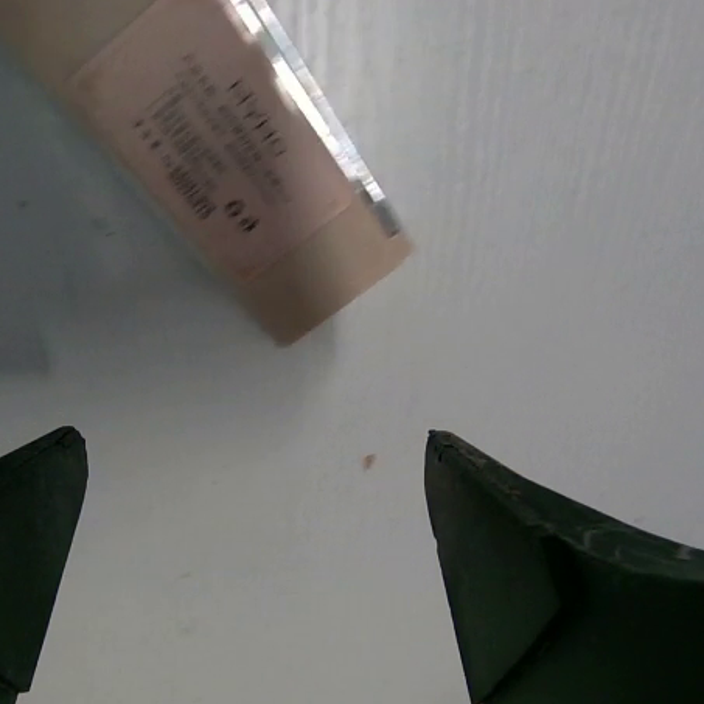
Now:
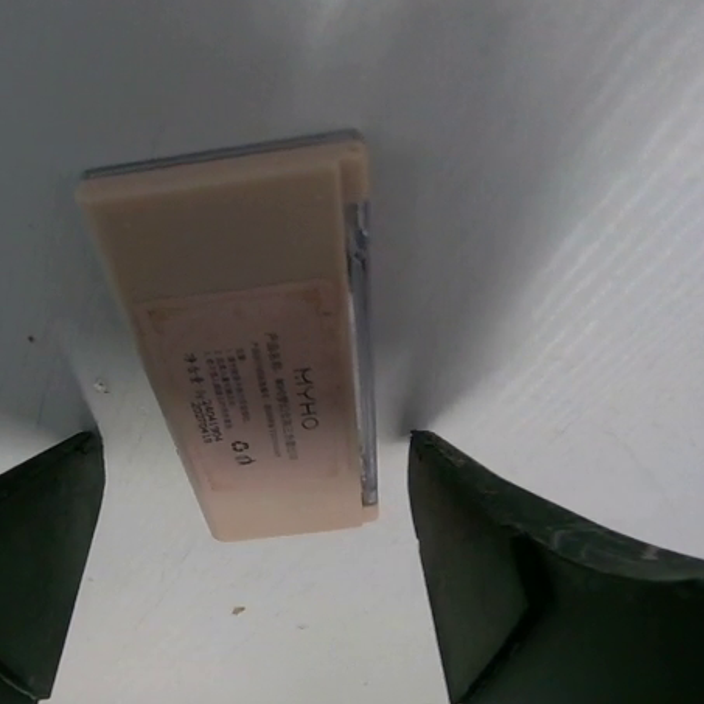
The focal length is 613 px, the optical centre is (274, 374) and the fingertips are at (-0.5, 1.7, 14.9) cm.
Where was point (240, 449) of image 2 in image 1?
[236, 213]
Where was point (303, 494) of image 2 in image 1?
[324, 243]
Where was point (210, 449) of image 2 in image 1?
[212, 226]
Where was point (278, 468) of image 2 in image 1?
[282, 220]
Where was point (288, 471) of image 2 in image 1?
[293, 220]
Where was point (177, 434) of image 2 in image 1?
[176, 222]
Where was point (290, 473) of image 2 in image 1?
[296, 222]
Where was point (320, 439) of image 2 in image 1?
[297, 161]
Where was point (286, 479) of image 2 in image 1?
[297, 231]
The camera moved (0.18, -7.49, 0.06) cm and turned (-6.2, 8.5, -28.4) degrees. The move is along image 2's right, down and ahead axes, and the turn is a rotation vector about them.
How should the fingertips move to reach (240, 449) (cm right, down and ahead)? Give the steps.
Same point in image 1: (236, 213)
Lens distortion: small
Without the rotation = (236, 213) rotated by (6.2, -8.5, 28.4) degrees = (246, 119)
Shift in y = 119 − 449 = -330 px
Pixels from centre = 119 − 374 = -255 px
Depth = (focal length × move down − pixels from centre × move ahead) ÷ shift = (613 × (-7.49) − (-255) × 0.06) ÷ (-330) = (-4591.37 − (-15.3)) ÷ (-330) = -4576.07 ÷ (-330) = 13.9 cm
Right of the camera = (x − centre x) × depth ÷ focal length = (240 − 274) × 13.9 ÷ 613 = -0.8 cm
Down from the camera = (y − centre y) × depth ÷ focal length = (449 − 374) × 13.9 ÷ 613 = 1.7 cm
From the fingertips = (right, down, depth) − fingertips = (-0.8, 1.7, 13.9) − (-0.5, 1.7, 14.9) = (-0.3, 0.0, -1.0) cm
Between the fingers? yes
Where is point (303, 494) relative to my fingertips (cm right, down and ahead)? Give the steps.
Same point in image 1: (324, 243)
Lens distortion: small
Without the rotation = (324, 243) rotated by (6.2, -8.5, 28.4) degrees = (310, 194)
Shift in y = 194 − 494 = -300 px
Pixels from centre = 194 − 374 = -180 px
Depth = (focal length × move down − pixels from centre × move ahead) ÷ shift = (613 × (-7.49) − (-180) × 0.06) ÷ (-300) = (-4591.37 − (-10.8)) ÷ (-300) = -4580.57 ÷ (-300) = 15.3 cm
Right of the camera = (x − centre x) × depth ÷ focal length = (303 − 274) × 15.3 ÷ 613 = 0.7 cm
Down from the camera = (y − centre y) × depth ÷ focal length = (494 − 374) × 15.3 ÷ 613 = 3.0 cm
From the fingertips = (right, down, depth) − fingertips = (0.7, 3.0, 15.3) − (-0.5, 1.7, 14.9) = (1.2, 1.3, 0.4) cm
Between the fingers? maybe
